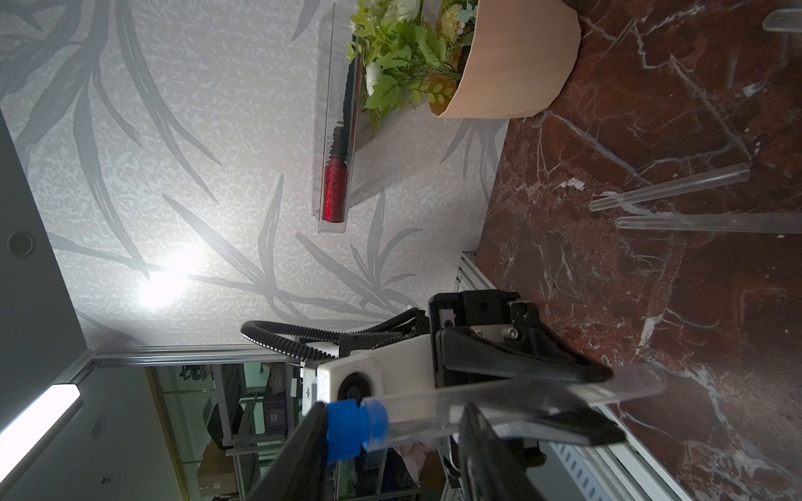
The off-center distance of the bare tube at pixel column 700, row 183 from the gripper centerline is 301mm to the right.
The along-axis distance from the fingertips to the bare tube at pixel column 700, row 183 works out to 216mm.
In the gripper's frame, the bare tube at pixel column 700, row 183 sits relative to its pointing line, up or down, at 21mm up.
